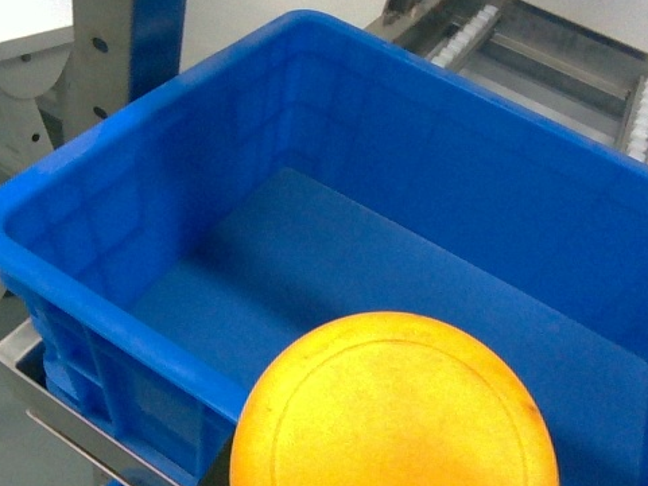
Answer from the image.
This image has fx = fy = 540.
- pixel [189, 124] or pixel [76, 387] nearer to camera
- pixel [76, 387]
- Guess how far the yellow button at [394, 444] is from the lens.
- approx. 2.5 in
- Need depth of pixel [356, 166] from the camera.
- approx. 18.7 in
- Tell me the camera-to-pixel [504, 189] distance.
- approx. 16.5 in
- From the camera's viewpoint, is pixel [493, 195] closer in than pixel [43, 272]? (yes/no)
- no
